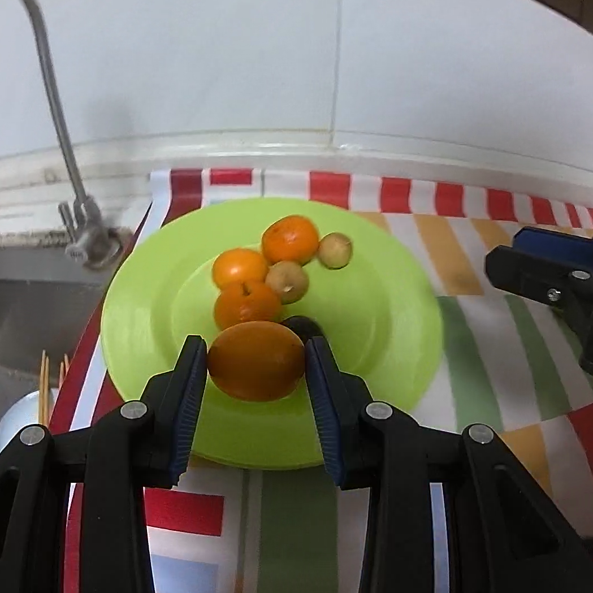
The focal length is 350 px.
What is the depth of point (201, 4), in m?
0.24
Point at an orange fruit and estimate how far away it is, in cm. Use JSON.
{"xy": [254, 362], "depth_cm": 11.0}
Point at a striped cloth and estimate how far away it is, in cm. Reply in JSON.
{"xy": [236, 537], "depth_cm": 12.5}
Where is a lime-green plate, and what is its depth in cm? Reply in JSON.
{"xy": [377, 311], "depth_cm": 22.3}
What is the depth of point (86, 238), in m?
0.27
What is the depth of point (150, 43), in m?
0.26
